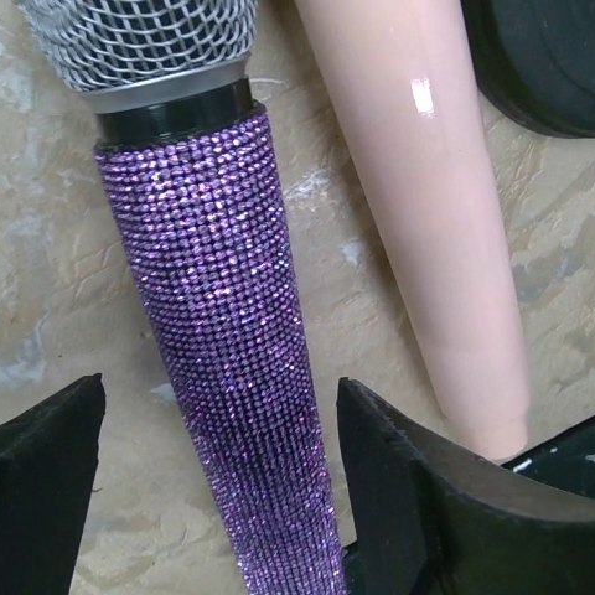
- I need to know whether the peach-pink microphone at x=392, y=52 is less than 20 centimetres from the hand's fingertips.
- Yes.
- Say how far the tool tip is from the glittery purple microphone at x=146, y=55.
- Approximately 8.7 centimetres.
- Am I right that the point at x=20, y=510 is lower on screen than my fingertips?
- Yes.
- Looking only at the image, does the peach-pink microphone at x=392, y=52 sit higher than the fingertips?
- Yes.
